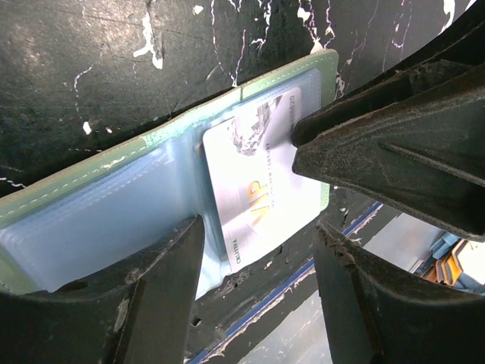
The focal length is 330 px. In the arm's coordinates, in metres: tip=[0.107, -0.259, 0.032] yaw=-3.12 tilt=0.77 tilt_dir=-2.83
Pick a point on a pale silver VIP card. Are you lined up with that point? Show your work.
Pale silver VIP card: pixel (258, 188)
Where the gripper would land if lowered straight down: (237, 209)
Gap right in the image ≈ 0.013 m
Gap up in the image ≈ 0.006 m
Image right, in the arm's axes = (cos(yaw), sin(yaw)) = (cos(-3.12), sin(-3.12)) = (-1.000, -0.022)
Image up, in the arm's axes = (-sin(yaw), cos(yaw)) = (0.022, -1.000)
Move = gap right × image right + gap up × image up = 0.013 × (-1.000, -0.022) + 0.006 × (0.022, -1.000) = (-0.013, -0.006) m
Target = tip + move = (0.107, -0.259) + (-0.013, -0.006) = (0.094, -0.265) m
Distance to move = √((-0.013)² + (-0.006)²) = 0.014 m
Lined up (within 0.02 m)? 0.014 < 0.02, so yes
